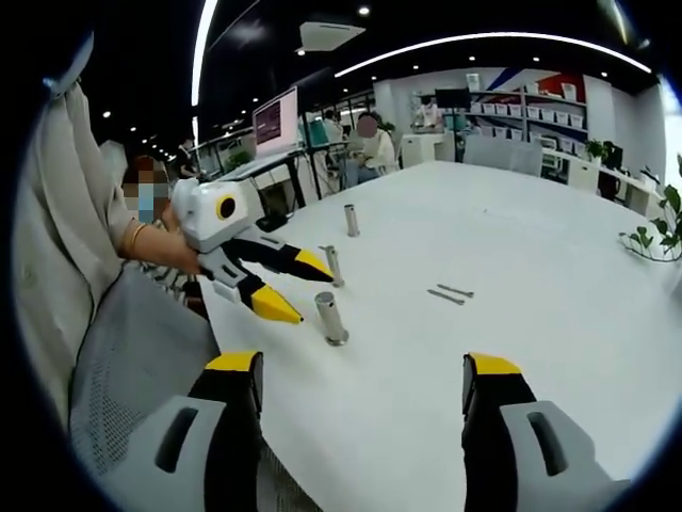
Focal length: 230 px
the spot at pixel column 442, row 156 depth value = 3610 mm
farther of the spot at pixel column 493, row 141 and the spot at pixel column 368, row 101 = The spot at pixel column 368, row 101
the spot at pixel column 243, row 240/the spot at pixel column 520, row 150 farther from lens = The spot at pixel column 520, row 150
